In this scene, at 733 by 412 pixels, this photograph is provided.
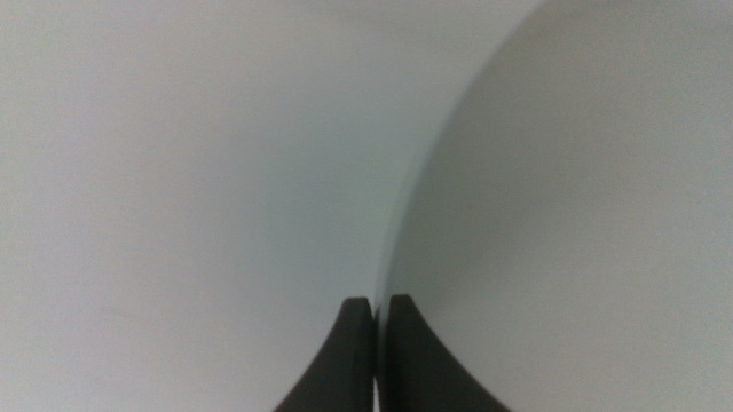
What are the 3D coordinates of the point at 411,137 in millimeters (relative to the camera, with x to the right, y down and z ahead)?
(14, -25, 185)

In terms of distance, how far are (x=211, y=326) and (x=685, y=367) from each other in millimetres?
157

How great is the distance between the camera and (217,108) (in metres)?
0.175

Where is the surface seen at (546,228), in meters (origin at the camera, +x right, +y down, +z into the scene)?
(0.048, 0.005, 0.144)

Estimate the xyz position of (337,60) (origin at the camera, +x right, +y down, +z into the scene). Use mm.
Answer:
(-12, -51, 177)

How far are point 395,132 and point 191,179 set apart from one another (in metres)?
0.072

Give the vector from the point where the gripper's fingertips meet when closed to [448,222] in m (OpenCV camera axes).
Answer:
(0.016, -0.025, 0.018)

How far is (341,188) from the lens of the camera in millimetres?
184

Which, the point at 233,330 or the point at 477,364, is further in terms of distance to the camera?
the point at 233,330

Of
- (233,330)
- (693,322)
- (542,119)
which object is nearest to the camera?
(542,119)

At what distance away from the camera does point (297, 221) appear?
18.3 cm

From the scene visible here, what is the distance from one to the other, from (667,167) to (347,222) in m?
0.102

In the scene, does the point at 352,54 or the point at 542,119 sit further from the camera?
the point at 352,54

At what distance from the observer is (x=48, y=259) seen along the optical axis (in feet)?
0.584

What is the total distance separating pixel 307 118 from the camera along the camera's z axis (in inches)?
7.05

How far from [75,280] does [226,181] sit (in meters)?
0.063

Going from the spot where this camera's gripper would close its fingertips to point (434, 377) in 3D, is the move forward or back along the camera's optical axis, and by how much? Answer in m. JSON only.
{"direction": "back", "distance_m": 0.037}

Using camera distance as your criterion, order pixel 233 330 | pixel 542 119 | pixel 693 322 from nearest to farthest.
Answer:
1. pixel 542 119
2. pixel 693 322
3. pixel 233 330

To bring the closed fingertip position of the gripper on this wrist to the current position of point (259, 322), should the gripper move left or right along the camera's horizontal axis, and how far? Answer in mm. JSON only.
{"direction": "left", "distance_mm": 44}

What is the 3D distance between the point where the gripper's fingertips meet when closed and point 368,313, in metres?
0.015

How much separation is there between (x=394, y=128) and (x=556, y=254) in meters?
0.071

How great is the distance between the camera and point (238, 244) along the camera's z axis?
181 millimetres

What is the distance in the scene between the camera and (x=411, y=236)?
13.5cm

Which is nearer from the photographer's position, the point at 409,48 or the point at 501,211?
the point at 501,211

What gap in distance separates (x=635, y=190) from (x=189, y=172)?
0.141 meters

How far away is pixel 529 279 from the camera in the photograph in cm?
14.4

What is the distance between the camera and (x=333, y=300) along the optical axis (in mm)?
188
